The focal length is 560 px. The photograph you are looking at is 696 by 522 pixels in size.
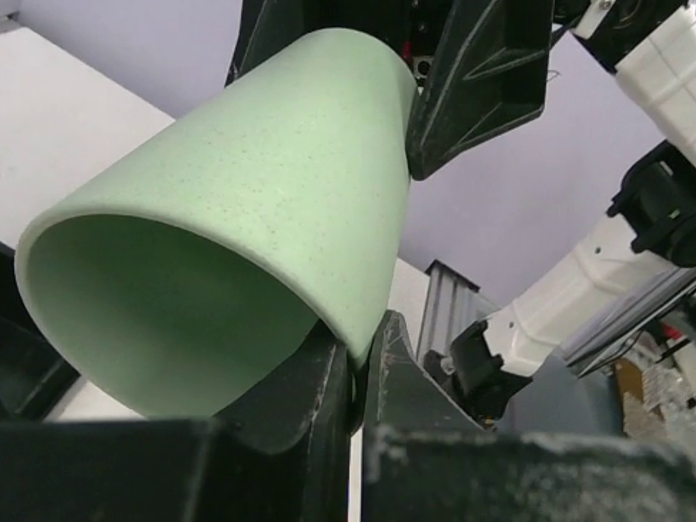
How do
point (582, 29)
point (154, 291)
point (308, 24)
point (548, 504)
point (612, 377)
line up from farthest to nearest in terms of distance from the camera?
1. point (612, 377)
2. point (582, 29)
3. point (308, 24)
4. point (154, 291)
5. point (548, 504)

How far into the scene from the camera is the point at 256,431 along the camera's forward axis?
72 mm

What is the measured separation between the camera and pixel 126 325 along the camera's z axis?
15.8cm

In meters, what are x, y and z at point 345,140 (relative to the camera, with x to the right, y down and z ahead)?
(0.000, -0.031, 0.142)

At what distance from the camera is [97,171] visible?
689 millimetres

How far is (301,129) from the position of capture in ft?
0.44

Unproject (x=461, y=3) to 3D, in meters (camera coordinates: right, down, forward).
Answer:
(0.037, -0.084, 0.180)

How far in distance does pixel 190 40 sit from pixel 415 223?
1.421ft

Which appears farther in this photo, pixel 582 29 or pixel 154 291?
pixel 582 29

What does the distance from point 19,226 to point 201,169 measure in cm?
55.8

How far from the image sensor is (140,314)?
16.3 cm

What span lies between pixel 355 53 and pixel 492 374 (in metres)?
0.49

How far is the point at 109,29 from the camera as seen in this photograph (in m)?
0.84

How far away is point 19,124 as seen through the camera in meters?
0.68

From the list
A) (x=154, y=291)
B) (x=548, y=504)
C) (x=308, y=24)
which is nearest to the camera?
(x=548, y=504)

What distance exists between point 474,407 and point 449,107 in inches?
20.50

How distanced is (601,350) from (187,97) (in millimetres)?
778

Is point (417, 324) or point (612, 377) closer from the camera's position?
point (417, 324)

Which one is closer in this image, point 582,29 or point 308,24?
point 308,24

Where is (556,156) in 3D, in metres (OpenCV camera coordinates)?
(0.300, -0.150, 0.787)

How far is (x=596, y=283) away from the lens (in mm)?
524

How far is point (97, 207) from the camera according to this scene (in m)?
0.11

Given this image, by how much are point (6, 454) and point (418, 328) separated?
78.2 centimetres
